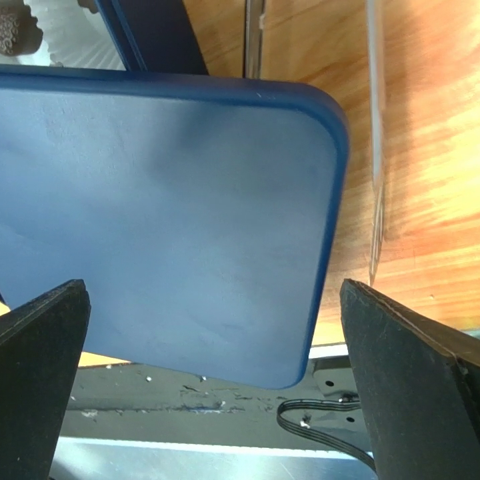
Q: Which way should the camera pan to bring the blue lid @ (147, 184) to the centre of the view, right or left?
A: left
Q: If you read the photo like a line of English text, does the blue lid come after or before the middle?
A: before
